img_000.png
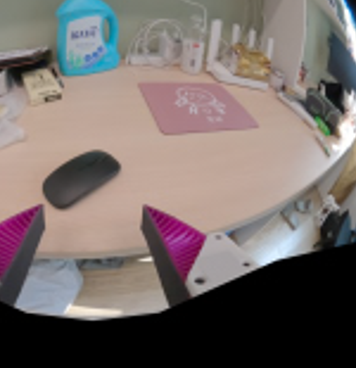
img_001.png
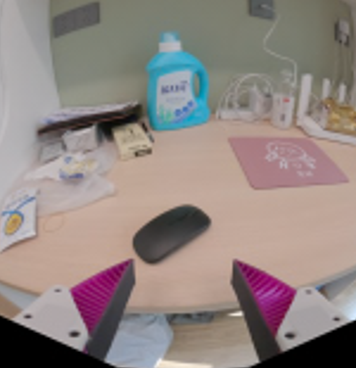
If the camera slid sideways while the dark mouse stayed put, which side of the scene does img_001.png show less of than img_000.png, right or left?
right

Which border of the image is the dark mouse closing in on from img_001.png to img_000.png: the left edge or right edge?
left edge

